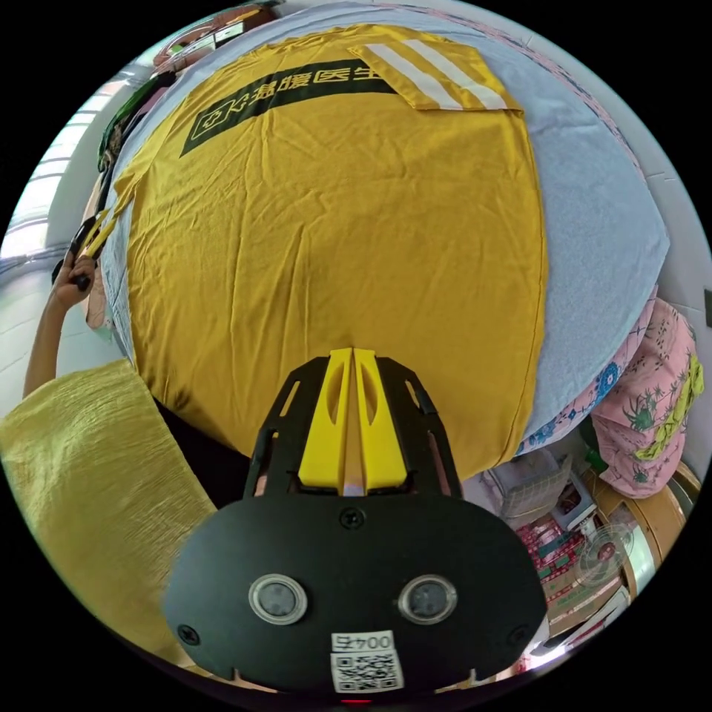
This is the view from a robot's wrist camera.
Operator: Say the depth of the spot at pixel (219, 319).
Robot: 20.7 cm
Operator: Depth reading at the spot at pixel (206, 237)?
Robot: 18.2 cm
Operator: Who's closer to the camera, the spot at pixel (273, 372) or the spot at pixel (435, 317)?
Robot: the spot at pixel (435, 317)
Operator: If I'm looking through this camera, how far away is the spot at pixel (348, 345)?
Robot: 19.3 cm
Operator: At what distance from the camera does the spot at pixel (447, 265) appear?
Robot: 15.9 cm
